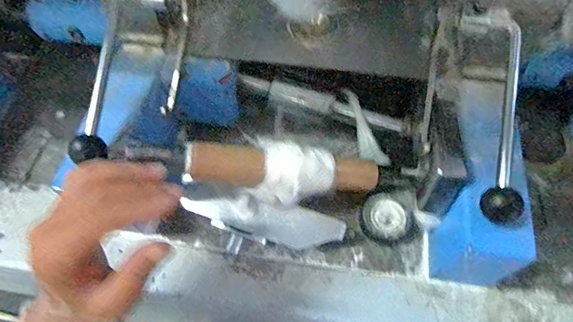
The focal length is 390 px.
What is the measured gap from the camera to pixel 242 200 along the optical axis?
1.243 ft

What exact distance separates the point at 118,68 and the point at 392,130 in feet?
0.95

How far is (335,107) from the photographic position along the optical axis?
1.437 feet

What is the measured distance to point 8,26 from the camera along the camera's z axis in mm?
458

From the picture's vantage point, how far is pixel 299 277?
14.92 inches

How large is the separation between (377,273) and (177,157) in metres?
0.22

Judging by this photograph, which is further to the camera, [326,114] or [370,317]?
[326,114]

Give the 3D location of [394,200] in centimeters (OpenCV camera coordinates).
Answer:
(10.8, 4.0, 39.4)

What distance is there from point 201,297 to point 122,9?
0.894ft

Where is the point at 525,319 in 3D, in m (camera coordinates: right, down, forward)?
(0.219, 0.145, 0.357)

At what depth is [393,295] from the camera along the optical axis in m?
0.37

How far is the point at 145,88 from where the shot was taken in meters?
0.38

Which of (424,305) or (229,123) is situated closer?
(424,305)

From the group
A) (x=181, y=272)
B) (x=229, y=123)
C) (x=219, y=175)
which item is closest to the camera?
(x=219, y=175)

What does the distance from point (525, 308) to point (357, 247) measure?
16.2 centimetres

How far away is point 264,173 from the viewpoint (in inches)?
13.93

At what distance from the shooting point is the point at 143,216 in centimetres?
23.3

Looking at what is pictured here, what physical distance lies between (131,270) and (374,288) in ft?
0.76

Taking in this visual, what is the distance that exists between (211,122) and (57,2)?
10.18 inches

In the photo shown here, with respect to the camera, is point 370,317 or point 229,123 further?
point 229,123

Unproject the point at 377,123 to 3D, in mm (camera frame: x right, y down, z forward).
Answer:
(101, -41, 434)

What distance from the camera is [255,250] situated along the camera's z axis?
393 millimetres

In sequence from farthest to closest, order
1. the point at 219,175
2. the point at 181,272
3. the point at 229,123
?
the point at 229,123
the point at 181,272
the point at 219,175
